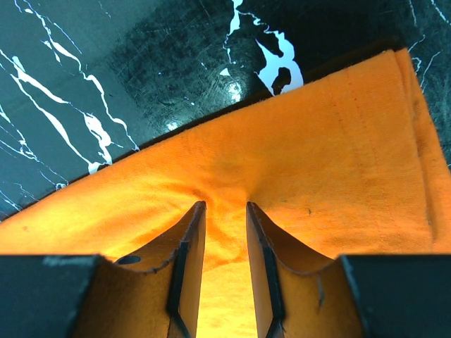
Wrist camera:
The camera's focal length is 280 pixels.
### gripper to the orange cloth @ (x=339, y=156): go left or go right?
right

